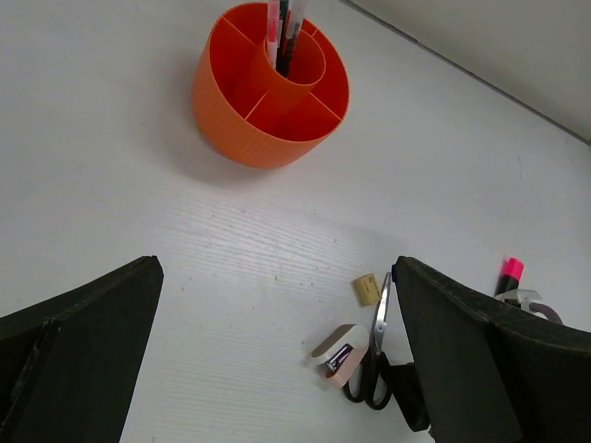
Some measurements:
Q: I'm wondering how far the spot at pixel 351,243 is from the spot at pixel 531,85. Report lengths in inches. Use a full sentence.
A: The straight-line distance between the spot at pixel 531,85 and the spot at pixel 351,243 is 20.2 inches.
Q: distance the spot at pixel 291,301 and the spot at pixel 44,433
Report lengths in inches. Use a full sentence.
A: A string stretched from the spot at pixel 291,301 to the spot at pixel 44,433 would measure 13.4 inches.
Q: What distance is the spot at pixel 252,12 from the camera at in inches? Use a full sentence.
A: The distance between the lens and the spot at pixel 252,12 is 14.7 inches.
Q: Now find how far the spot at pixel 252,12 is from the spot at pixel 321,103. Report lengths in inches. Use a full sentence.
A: The spot at pixel 321,103 and the spot at pixel 252,12 are 4.3 inches apart.
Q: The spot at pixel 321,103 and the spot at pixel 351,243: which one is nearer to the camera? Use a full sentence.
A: Of the spot at pixel 321,103 and the spot at pixel 351,243, the one in front from the camera's view is the spot at pixel 321,103.
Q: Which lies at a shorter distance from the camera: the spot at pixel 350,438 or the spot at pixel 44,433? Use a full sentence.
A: In the comparison between the spot at pixel 350,438 and the spot at pixel 44,433, the closer to the camera is the spot at pixel 44,433.
